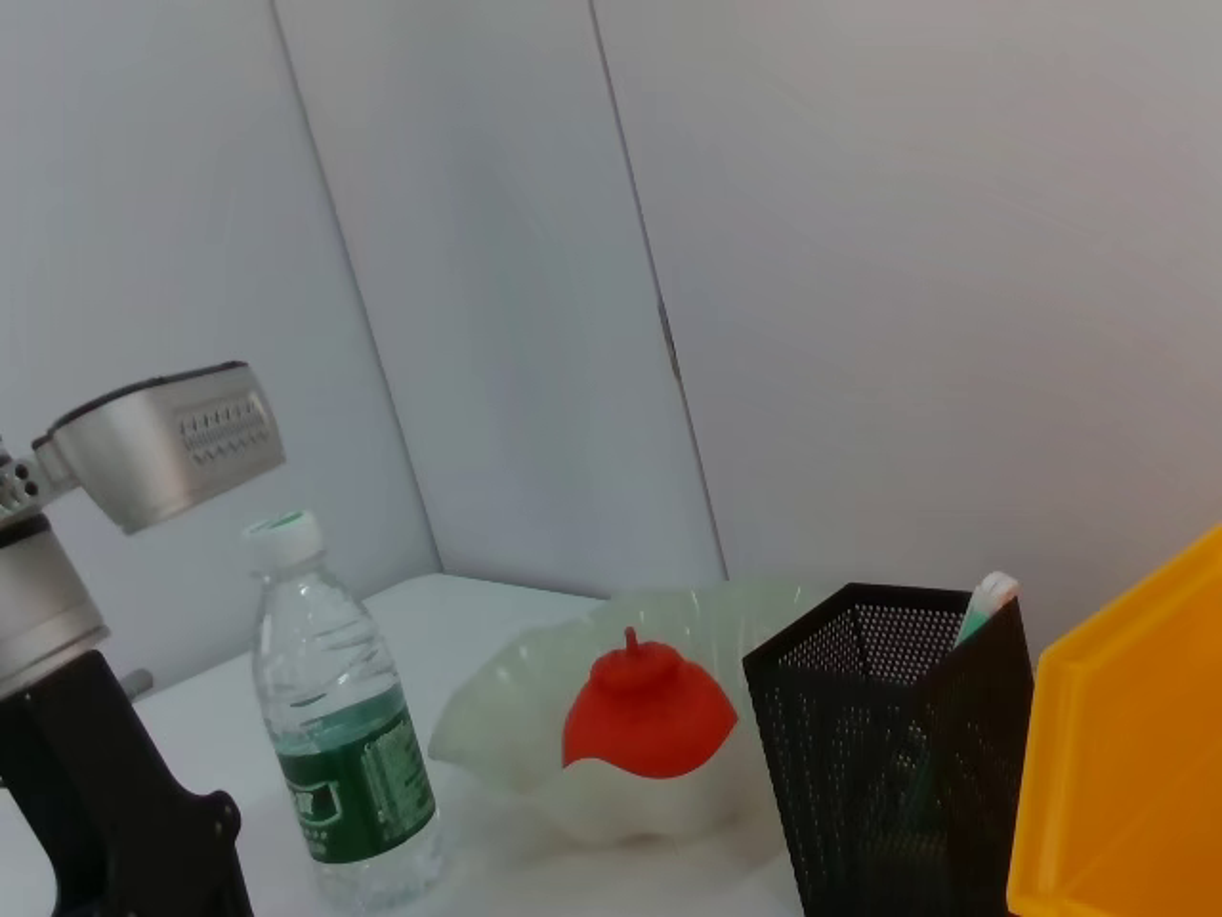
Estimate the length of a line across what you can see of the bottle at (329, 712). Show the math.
Physical span ≈ 5.8 cm
Opposite edges: (269, 733), (401, 689)
Span in the image = √((401 - 269)² + (733 - 689)²) = 139 px
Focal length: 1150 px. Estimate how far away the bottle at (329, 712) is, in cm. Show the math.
Depth = focal length × physical span / span in the image = 1150 × 5.8 / 139 = 48.0 cm
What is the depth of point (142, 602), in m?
0.91
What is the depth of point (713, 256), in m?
0.66
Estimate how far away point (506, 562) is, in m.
0.96
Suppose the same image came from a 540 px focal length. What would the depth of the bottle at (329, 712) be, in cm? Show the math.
Depth = focal length × physical span / span in the image = 540 × 5.8 / 139 = 22.5 cm
